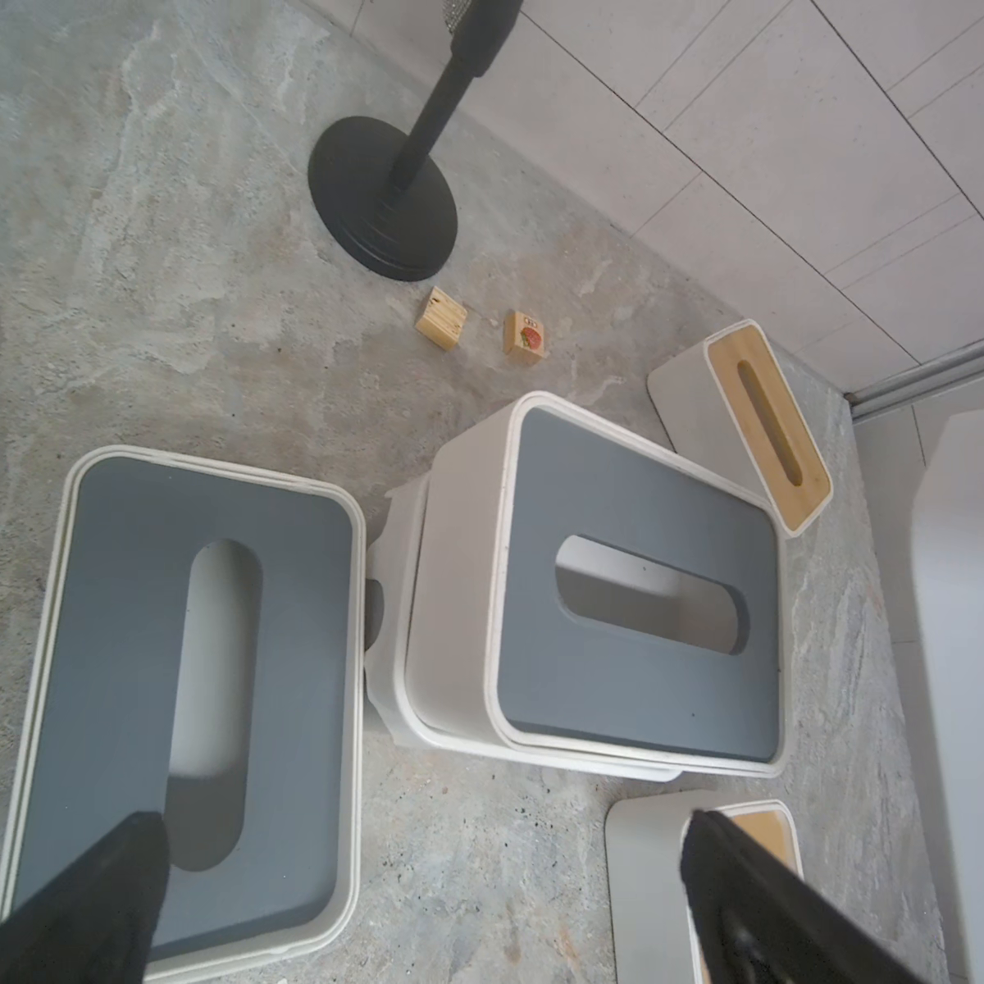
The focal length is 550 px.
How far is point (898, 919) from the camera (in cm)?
50.9
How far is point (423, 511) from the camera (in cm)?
24.4
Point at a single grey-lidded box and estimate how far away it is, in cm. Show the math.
Pixel: (125, 649)
Opposite edges: (28, 695), (362, 752)
Apparent span = sqrt((362 - 28)^2 + (752 - 695)^2) = 339 px
Physical span: about 12.5 cm
Distance = focal length * physical span / apparent span = 550 * 12.5 / 339 = 20.3 cm
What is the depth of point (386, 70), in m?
0.432
